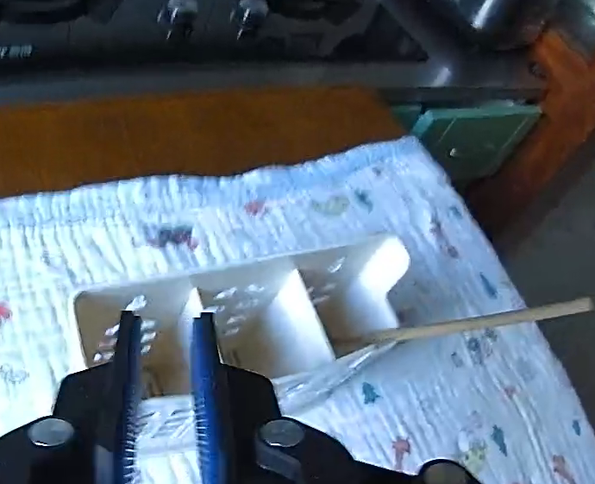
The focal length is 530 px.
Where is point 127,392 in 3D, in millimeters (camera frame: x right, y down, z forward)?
(-28, 26, 85)

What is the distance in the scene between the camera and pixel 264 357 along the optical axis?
33.0 centimetres

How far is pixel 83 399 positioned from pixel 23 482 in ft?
0.079

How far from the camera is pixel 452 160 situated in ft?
3.252

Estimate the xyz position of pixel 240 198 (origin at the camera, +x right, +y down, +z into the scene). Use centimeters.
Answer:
(-5.3, -4.0, 48.8)

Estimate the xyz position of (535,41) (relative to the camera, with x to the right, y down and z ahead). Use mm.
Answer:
(554, -418, 1049)

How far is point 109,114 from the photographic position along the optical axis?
19.48 inches

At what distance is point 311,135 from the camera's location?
588 millimetres

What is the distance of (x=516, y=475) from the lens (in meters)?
0.428

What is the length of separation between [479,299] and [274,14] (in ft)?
1.666

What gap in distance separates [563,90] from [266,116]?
31.10 inches

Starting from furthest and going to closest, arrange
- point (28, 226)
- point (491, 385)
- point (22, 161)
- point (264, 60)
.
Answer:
point (264, 60)
point (491, 385)
point (22, 161)
point (28, 226)

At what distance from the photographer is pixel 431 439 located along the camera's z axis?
41.7cm

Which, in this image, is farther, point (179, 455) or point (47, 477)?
point (179, 455)

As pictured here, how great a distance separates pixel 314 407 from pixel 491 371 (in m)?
0.199

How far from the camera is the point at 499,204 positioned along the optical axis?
1225mm

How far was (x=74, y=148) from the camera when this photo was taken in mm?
451

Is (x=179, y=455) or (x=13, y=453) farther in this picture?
(x=179, y=455)

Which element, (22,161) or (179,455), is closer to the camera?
(179,455)

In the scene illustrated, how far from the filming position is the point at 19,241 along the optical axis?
374 millimetres

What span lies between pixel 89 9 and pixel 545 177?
3.282 feet

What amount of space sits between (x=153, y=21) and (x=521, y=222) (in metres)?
1.023

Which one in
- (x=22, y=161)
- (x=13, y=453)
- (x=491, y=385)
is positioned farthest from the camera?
(x=491, y=385)
